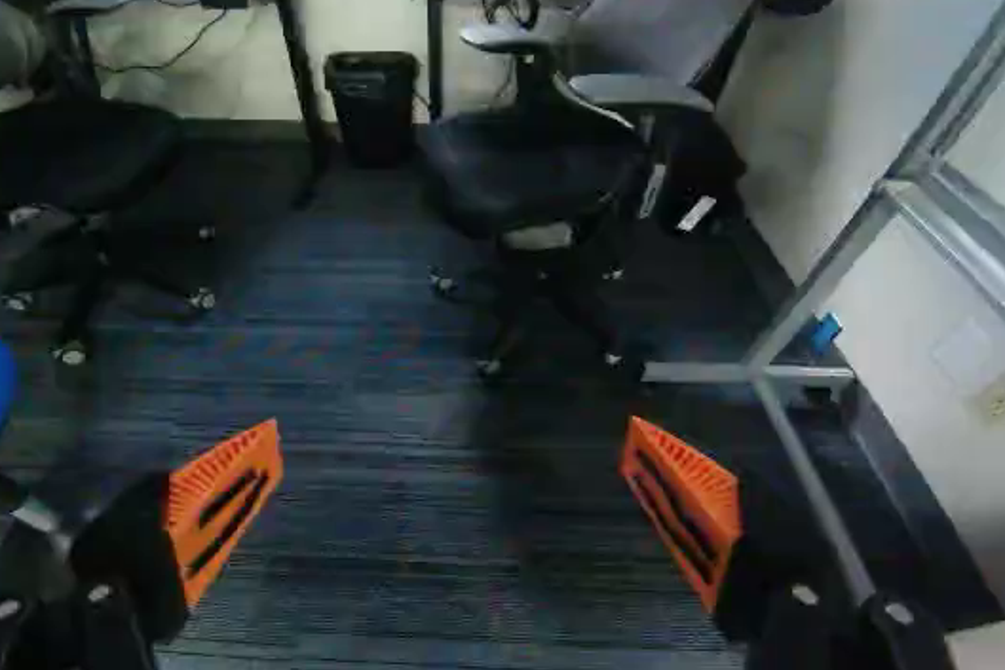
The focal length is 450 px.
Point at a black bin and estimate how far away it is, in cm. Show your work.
Position in the image: (371, 86)
Endpoints: (337, 109), (413, 109)
Span in pixels = 413 - 337 = 76 px
Real span ≈ 31.5 cm
Depth = focal length · real span / span in pixels = 450 · 31.5 / 76 = 186.5 cm
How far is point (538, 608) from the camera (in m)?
0.904
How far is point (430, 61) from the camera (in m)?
1.862
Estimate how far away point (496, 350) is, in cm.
127.5
